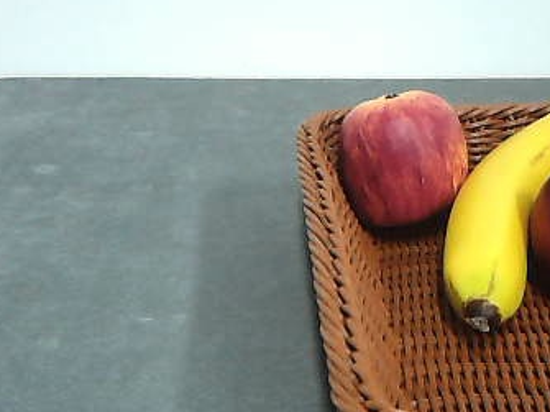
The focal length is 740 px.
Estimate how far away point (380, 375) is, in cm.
25.8
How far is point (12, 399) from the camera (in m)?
0.313
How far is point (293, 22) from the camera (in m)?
0.684
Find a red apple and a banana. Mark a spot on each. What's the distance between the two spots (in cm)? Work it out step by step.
Red apple: at (404, 151), depth ≈ 38.1 cm
Banana: at (485, 253), depth ≈ 33.6 cm
Difference in the image plane ≈ 6.4 cm
Depth difference = 38.1 − 33.6 = 4.5 cm
Distance = √(difference in the image plane² + depth difference²) = √(6.4² + 4.5²) = 7.8 cm
